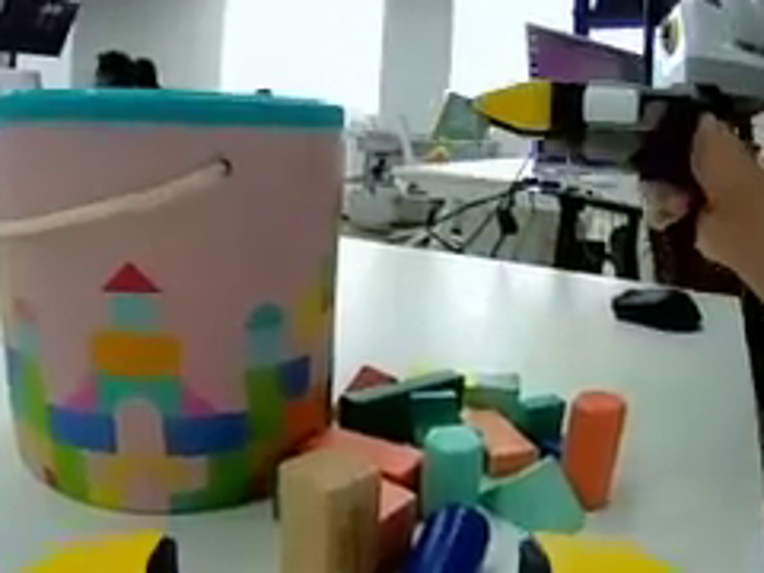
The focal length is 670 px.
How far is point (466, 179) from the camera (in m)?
2.331
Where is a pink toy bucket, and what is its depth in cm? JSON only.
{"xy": [163, 224], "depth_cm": 28.2}
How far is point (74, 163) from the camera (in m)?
0.275
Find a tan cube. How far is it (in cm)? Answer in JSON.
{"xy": [326, 482], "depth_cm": 24.4}
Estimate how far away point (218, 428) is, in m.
0.309
